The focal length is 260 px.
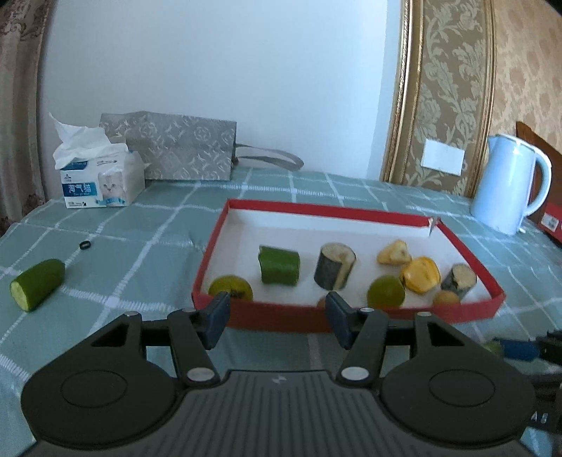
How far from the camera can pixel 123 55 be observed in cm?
59.3

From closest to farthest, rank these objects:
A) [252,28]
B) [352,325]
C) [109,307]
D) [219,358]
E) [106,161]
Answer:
[352,325]
[219,358]
[109,307]
[106,161]
[252,28]

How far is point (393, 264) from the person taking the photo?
0.916 ft

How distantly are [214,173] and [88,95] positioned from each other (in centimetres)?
66.6

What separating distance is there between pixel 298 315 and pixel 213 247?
0.12 m

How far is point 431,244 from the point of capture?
35.5 cm

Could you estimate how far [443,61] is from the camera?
0.56 metres

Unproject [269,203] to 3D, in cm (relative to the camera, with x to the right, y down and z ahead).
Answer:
(-1.2, -4.2, 35.1)

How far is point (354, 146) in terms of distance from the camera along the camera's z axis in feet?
2.56

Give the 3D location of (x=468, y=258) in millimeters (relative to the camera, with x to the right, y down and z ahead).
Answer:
(251, 32, 283)

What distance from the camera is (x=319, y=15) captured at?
583mm

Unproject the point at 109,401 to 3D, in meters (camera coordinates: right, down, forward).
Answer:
(-0.040, 0.039, 0.042)

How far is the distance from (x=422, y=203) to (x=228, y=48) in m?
0.68

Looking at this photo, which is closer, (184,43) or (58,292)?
(58,292)

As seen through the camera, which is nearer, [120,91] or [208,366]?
[208,366]

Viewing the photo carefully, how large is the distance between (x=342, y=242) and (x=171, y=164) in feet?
1.14

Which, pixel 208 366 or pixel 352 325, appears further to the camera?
pixel 352 325

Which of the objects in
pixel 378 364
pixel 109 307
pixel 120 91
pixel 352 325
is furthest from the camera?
pixel 120 91

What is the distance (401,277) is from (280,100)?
641 millimetres

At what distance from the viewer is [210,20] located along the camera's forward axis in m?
0.58

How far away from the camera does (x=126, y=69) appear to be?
2.025ft

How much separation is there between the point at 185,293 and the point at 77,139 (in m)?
0.33

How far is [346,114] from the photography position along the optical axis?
734mm
